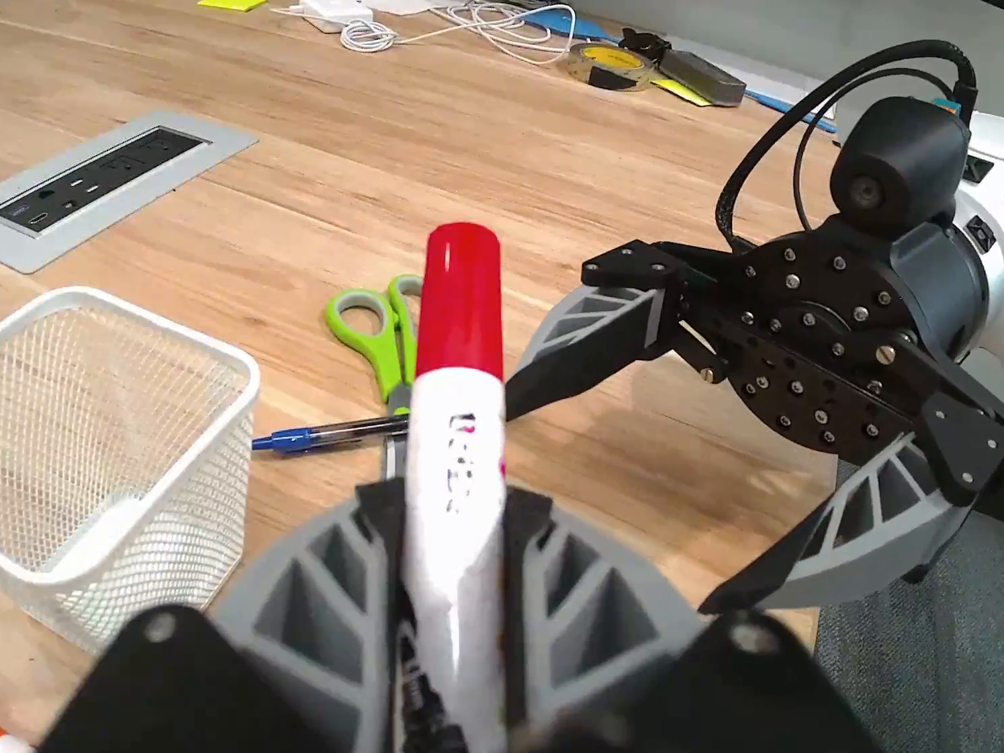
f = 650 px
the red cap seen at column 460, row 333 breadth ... 1.6 cm
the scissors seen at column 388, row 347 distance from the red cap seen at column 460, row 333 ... 25.9 cm
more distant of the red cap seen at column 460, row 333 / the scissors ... the scissors
